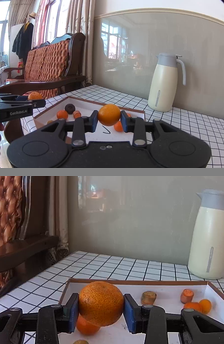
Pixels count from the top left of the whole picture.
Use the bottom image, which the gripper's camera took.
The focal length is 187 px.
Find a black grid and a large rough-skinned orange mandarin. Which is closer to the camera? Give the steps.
Black grid: pixel (126, 265), depth ≈ 61.5 cm
Large rough-skinned orange mandarin: pixel (101, 302), depth ≈ 12.3 cm
Compare the depths: 12.3 < 61.5
Closer: large rough-skinned orange mandarin
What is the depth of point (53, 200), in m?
0.71
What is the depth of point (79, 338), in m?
0.28
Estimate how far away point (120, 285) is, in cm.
39.5
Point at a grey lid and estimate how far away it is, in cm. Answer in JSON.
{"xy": [215, 200], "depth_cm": 45.6}
